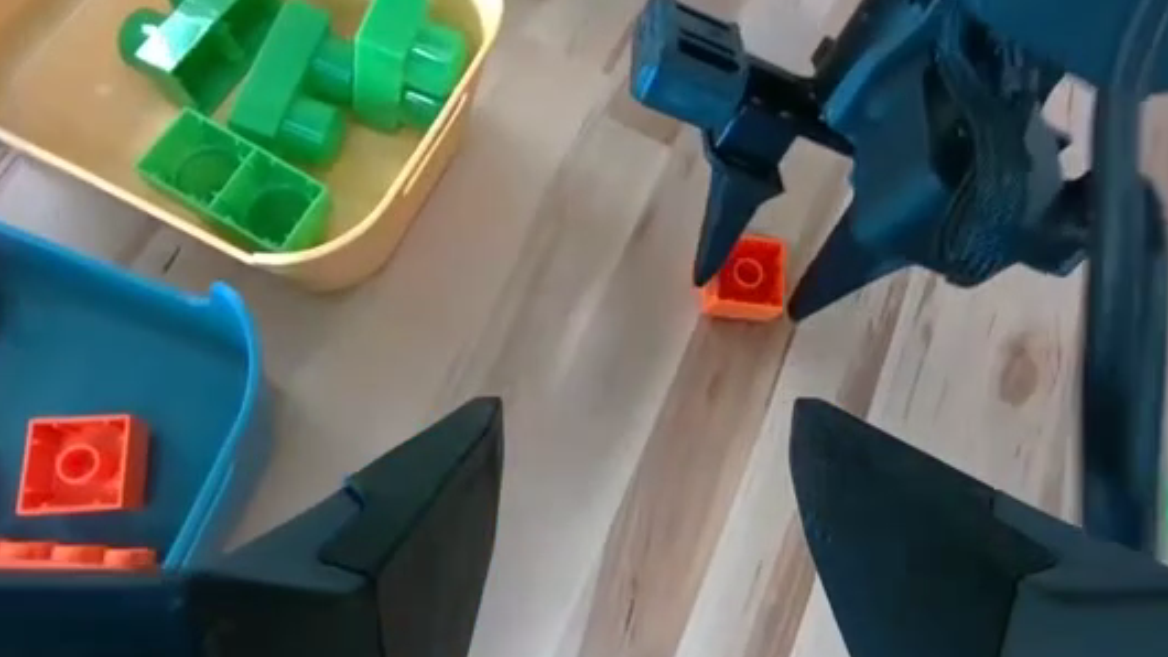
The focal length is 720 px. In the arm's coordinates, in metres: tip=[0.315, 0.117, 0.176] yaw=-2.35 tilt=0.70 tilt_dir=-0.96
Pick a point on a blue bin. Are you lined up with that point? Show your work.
Blue bin: at (217, 380)
Where the gripper would land if it went straight down: (550, 513)
Error right in the image ~ -0.134 m
Error up in the image ~ 0.049 m
Image right, in the arm's axes = (cos(yaw), sin(yaw)) = (cos(-2.35), sin(-2.35)) = (-0.703, -0.711)
Image up, in the arm's axes = (-sin(yaw), cos(yaw)) = (0.711, -0.703)
Move = error right * image right + error up * image up = -0.134 * (-0.703, -0.711) + 0.049 * (0.711, -0.703) = (0.129, 0.061) m
Target = tip + move = (0.315, 0.117) + (0.129, 0.061) = (0.444, 0.178) m
Length of the move = sqrt(0.129**2 + 0.061**2) = 0.143 m
Lined up (within 0.02 m)? 0.143 >= 0.02, so no
